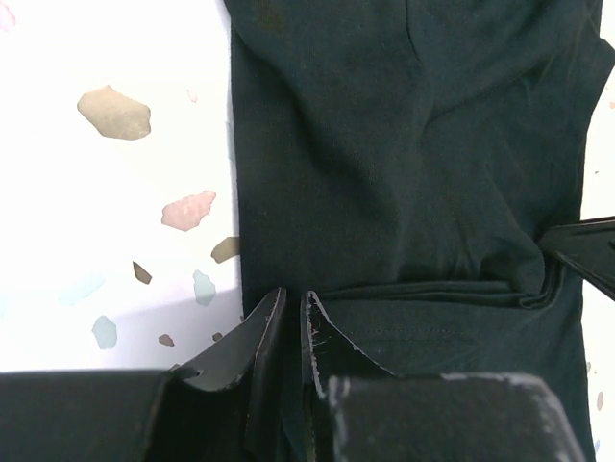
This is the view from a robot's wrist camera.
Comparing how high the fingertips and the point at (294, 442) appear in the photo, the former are higher.
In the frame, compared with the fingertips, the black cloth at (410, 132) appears higher.
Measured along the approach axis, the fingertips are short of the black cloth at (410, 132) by 5.3 centimetres.
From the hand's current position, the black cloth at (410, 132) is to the right.
